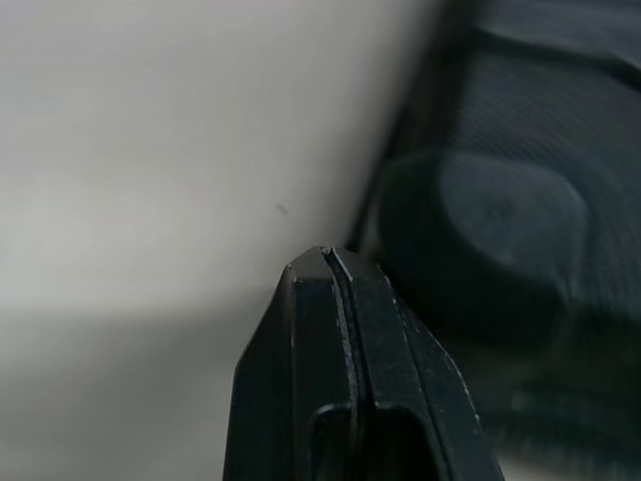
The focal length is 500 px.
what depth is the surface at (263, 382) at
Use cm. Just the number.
6.4

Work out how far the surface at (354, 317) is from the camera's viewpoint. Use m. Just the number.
0.070

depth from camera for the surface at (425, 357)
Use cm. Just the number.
6.7

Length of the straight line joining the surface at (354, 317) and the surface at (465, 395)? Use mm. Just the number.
17

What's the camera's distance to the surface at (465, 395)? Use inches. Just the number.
2.5

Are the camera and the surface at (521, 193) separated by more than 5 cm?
yes

